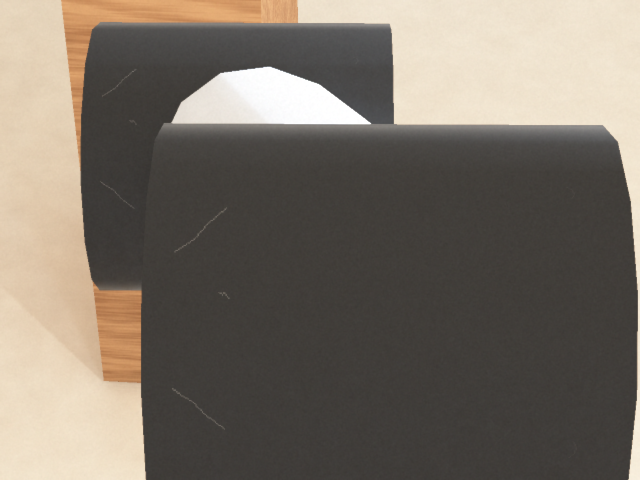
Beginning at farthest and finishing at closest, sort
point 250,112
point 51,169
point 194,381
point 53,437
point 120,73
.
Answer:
point 51,169 → point 53,437 → point 120,73 → point 250,112 → point 194,381

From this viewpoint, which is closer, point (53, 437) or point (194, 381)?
point (194, 381)

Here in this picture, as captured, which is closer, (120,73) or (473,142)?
(473,142)

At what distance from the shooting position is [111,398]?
7.618ft

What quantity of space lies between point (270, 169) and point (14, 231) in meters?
2.361

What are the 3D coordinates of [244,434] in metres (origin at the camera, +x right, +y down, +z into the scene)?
(-0.013, 0.033, 0.282)

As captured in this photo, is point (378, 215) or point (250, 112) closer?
point (378, 215)

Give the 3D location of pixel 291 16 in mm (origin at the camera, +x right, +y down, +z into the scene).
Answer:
(-40, -316, 2380)

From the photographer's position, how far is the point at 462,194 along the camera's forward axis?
0.287 m

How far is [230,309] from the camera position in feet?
0.914

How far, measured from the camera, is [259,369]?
0.914 ft

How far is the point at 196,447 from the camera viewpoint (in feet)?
0.931

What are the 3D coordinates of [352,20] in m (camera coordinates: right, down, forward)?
(0.060, -0.402, 3.084)

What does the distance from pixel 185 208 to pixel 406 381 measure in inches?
1.86

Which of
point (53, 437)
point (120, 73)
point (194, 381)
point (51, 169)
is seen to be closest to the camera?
point (194, 381)

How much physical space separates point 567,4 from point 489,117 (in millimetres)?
404

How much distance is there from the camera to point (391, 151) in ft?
0.971

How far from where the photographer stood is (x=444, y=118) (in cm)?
284.2

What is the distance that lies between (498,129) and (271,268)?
0.185ft

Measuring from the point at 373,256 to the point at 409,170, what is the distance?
0.76 inches

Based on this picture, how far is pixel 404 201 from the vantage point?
0.285 metres

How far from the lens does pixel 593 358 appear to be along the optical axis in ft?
0.913

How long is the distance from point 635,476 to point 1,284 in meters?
0.969
